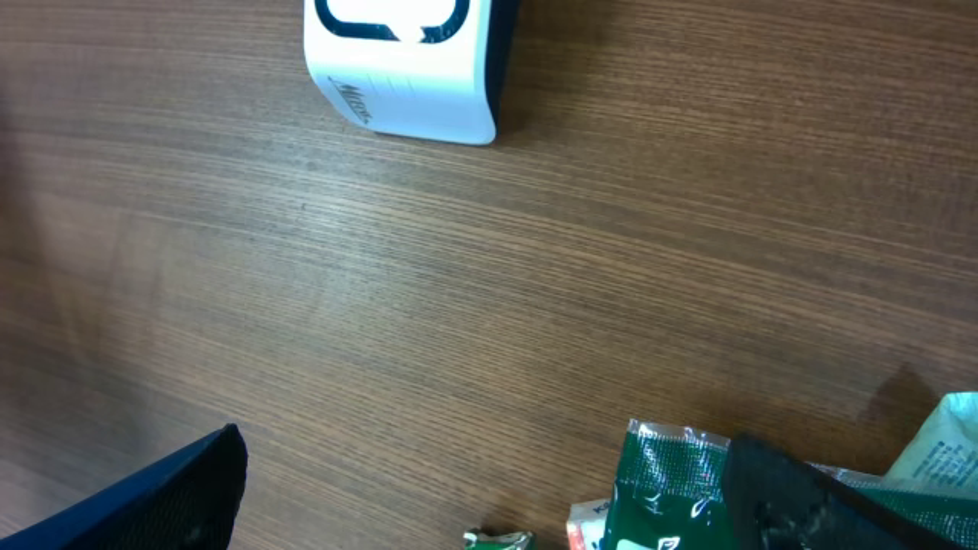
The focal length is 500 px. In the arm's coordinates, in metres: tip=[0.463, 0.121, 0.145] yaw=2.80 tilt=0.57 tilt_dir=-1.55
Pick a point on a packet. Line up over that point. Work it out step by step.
Packet: pixel (667, 514)
Spot straight below the gripper: (554, 375)
Offset right in the image ≈ 0.044 m
Offset up in the image ≈ -0.041 m
Image right, in the arm's axes = (cos(yaw), sin(yaw)) = (cos(2.80), sin(2.80)) = (-0.942, 0.335)
Image up, in the arm's axes = (-sin(yaw), cos(yaw)) = (-0.335, -0.942)
Move = offset right · image right + offset up · image up = 0.044 · (-0.942, 0.335) + (-0.041) · (-0.335, -0.942) = (-0.028, 0.053) m
Goal = tip + move = (0.463, 0.121) + (-0.028, 0.053) = (0.435, 0.174) m
Length of the move = √((-0.028)² + 0.053²) = 0.060 m
Already lined up (within 0.02 m)? 0.060 ≥ 0.02, so no
